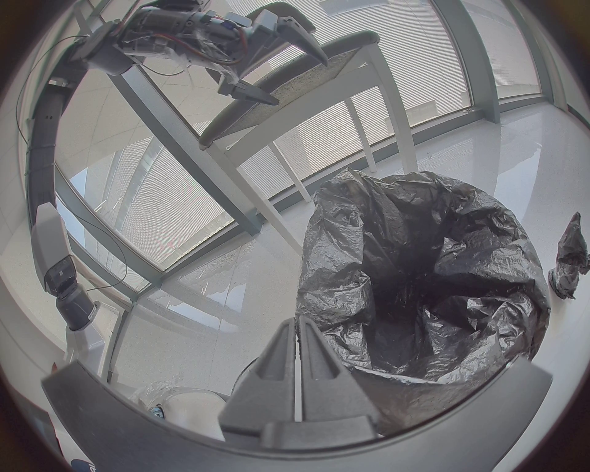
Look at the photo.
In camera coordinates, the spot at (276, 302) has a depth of 47.3 cm.
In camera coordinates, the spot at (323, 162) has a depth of 73.9 cm.
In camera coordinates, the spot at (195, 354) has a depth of 48.6 cm.
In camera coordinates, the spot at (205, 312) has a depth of 63.4 cm.
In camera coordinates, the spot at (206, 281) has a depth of 80.6 cm.
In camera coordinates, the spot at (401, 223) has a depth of 18.2 cm.
